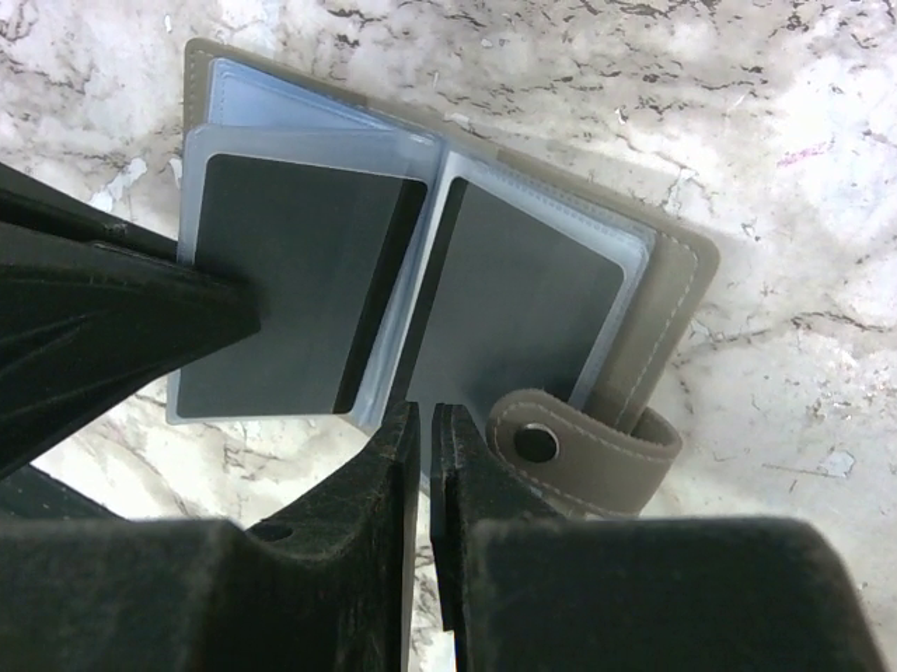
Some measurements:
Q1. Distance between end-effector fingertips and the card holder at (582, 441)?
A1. 1.6 in

